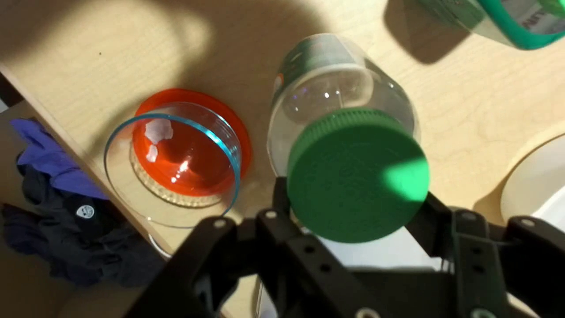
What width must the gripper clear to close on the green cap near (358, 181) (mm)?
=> roughly 55 mm
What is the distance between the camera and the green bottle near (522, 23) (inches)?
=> Close to 7.2 in.
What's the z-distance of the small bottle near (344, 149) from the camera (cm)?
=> The camera is 12.4 cm from the small bottle near (344, 149).
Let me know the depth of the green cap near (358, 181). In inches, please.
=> I'd say 5.1 in.
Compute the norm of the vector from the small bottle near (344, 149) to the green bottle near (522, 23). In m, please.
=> 0.145 m
